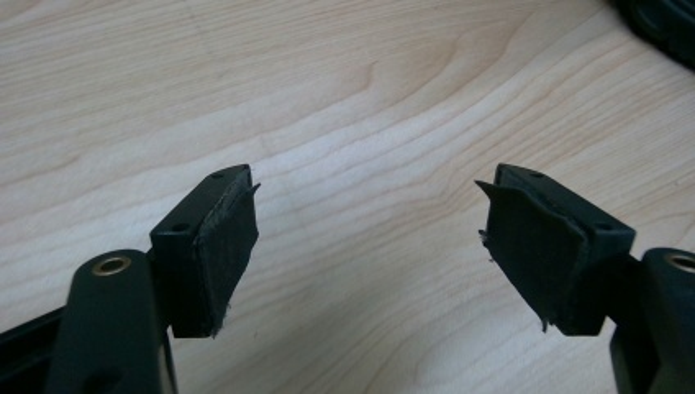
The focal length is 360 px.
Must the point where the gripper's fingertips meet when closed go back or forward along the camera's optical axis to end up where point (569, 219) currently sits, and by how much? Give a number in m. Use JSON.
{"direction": "back", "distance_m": 0.038}

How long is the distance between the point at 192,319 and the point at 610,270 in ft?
0.284

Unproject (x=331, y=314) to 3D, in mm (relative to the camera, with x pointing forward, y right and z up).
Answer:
(124, -5, -41)

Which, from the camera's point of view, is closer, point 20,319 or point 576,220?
point 576,220

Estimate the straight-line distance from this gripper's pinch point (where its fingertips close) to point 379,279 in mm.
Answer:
30

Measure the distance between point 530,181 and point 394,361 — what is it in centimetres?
7.4

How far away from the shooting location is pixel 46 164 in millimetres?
133

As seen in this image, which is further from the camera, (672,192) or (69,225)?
(672,192)

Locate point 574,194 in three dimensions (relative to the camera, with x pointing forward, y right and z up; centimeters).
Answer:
(8.3, 5.4, 0.0)

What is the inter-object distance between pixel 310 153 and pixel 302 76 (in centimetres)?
4.2

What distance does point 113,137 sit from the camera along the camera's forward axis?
0.141 meters

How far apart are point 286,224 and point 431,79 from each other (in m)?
0.102

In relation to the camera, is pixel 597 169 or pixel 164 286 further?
pixel 597 169

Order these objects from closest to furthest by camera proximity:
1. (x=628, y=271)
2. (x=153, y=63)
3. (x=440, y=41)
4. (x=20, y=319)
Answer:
1. (x=628, y=271)
2. (x=20, y=319)
3. (x=153, y=63)
4. (x=440, y=41)

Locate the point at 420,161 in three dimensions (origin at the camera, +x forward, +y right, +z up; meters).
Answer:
(0.154, 0.032, 0.015)

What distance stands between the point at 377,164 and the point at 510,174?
6.4 centimetres

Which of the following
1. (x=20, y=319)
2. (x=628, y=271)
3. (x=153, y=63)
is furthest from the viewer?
(x=153, y=63)

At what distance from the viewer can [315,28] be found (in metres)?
0.179

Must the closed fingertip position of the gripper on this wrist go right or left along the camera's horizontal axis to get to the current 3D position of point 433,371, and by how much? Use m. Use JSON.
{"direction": "right", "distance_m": 0.019}

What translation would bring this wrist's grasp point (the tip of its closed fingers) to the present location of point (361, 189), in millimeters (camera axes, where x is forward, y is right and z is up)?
(33, -4, 9)

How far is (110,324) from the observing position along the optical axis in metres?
0.055

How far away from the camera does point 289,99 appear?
159mm

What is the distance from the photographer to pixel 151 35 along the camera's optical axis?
16.5 cm

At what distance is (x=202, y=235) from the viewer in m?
0.071

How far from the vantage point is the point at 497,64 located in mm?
184

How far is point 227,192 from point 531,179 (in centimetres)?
7.6

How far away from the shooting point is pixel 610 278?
72 mm
